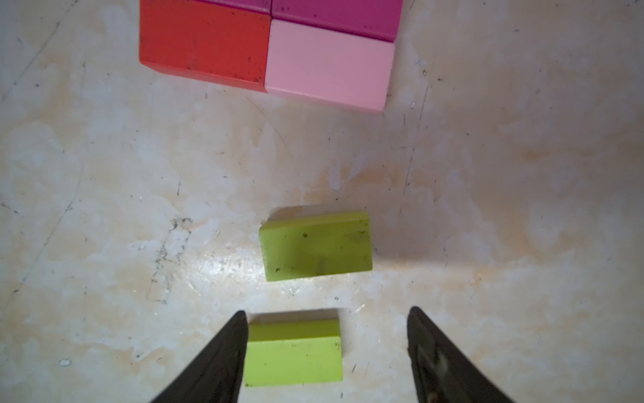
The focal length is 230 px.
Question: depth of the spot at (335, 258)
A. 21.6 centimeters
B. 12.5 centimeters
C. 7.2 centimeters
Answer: B

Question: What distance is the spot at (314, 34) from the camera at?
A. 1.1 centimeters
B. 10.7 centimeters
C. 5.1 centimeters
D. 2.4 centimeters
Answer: B

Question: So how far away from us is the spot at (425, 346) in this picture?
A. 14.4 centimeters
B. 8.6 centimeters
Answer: B

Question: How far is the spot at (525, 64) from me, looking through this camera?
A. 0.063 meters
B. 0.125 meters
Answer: B

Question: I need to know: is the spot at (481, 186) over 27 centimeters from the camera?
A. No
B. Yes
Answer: A

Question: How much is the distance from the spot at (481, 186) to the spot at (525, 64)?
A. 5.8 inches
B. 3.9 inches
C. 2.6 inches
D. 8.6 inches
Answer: C

